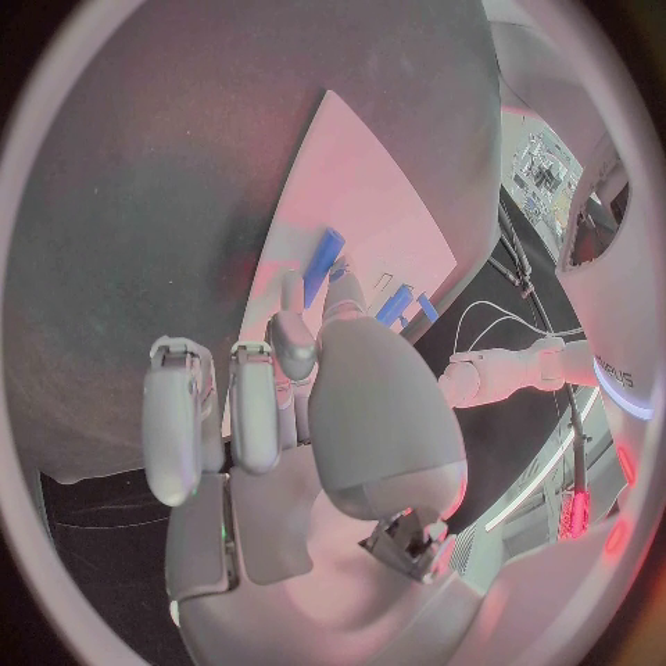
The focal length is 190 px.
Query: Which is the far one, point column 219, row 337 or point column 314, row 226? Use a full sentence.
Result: Comparing point column 219, row 337 with point column 314, row 226, the object at greater depth is point column 219, row 337.
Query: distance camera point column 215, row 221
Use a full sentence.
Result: The distance from the camera to point column 215, row 221 is 8.0 centimeters.
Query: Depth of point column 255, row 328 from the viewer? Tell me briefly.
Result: The depth of point column 255, row 328 is 14.9 centimeters.
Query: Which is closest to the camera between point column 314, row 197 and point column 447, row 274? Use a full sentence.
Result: Between point column 314, row 197 and point column 447, row 274, the one closer to the camera is point column 314, row 197.
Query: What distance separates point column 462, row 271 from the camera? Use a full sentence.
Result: Along the camera's viewing axis, point column 462, row 271 is 41.3 centimeters out.
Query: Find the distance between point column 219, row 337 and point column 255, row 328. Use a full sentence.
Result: The direct distance between point column 219, row 337 and point column 255, row 328 works out to 3.1 centimeters.
